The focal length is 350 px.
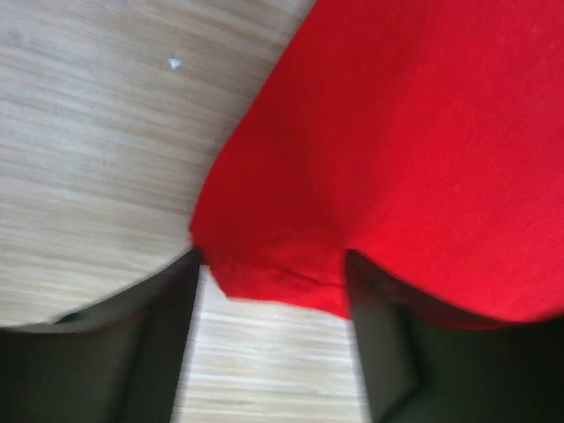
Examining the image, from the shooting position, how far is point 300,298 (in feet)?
0.55

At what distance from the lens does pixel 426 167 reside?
14.5cm

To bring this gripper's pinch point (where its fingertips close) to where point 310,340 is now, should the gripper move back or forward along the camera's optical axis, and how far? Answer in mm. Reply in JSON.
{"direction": "forward", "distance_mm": 46}

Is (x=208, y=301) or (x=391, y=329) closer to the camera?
(x=391, y=329)

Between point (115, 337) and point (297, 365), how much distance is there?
0.16 m

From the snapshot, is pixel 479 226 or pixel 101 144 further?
pixel 479 226

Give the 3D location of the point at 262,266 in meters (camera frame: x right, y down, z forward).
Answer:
(-0.009, 0.024, 0.155)

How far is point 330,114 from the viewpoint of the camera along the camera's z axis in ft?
0.41

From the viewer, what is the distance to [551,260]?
18.8 cm

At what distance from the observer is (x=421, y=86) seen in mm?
127

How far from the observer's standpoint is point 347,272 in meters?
0.14

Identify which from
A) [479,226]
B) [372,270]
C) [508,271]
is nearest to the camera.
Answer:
[372,270]

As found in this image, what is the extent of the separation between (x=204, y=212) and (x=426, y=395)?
100 millimetres

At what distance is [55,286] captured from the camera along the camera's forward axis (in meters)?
0.15

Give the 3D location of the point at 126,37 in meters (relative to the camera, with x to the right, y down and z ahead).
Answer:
(-0.049, -0.055, 0.107)

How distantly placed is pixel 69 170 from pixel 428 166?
14.1cm

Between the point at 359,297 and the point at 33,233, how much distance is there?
0.13 m

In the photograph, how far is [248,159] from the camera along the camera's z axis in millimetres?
131

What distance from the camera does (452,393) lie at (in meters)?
0.06

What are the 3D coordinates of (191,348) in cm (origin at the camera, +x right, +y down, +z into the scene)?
(-4.9, 7.2, 18.5)

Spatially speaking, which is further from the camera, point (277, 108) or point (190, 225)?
point (190, 225)

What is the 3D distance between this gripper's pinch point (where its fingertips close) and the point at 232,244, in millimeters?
19

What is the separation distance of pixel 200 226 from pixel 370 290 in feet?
0.24

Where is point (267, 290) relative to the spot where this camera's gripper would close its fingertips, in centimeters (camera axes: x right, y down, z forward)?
(-0.4, 1.8, 1.2)

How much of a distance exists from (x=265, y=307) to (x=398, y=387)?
10.0 centimetres

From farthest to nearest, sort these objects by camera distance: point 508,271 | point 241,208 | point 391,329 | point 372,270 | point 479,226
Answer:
point 508,271 → point 479,226 → point 241,208 → point 372,270 → point 391,329

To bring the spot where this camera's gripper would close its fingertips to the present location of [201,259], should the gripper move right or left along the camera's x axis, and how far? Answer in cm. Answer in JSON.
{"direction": "left", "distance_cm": 3.2}
